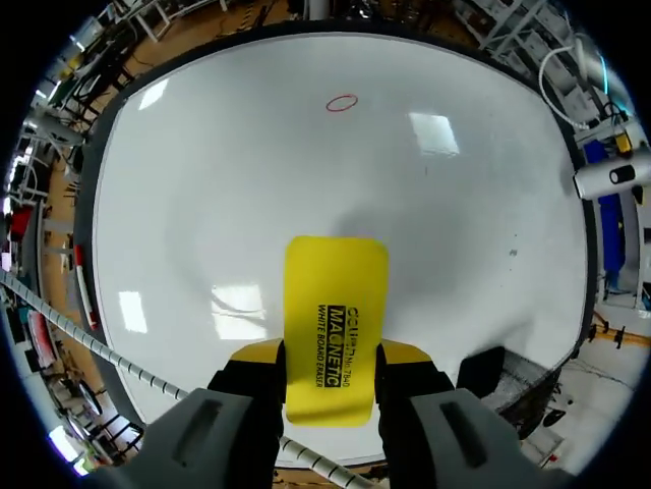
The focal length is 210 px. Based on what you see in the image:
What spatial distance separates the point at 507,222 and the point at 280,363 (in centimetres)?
25.8

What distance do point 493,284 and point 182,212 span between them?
0.33m

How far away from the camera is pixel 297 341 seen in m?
0.09

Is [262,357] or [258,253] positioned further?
[258,253]

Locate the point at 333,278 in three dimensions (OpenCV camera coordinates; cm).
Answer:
(0.1, 1.3, 9.7)

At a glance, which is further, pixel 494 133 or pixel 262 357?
pixel 494 133

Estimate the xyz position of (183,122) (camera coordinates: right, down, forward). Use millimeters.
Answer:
(-174, -149, 175)

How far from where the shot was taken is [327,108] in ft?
0.59

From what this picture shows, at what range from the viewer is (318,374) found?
3.64 inches

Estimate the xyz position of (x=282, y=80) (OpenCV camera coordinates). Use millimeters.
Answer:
(-54, -187, 179)

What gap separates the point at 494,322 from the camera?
0.588ft

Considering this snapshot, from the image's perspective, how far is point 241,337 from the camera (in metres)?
0.17

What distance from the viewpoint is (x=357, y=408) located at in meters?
0.09

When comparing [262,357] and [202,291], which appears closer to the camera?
[262,357]

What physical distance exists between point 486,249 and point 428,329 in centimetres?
10.3

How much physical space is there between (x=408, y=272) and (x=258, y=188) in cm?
15.0

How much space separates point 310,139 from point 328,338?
0.17 m

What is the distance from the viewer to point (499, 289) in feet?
0.59

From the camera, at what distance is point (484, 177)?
183 mm

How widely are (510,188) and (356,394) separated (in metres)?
0.27

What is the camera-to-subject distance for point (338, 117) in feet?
0.59
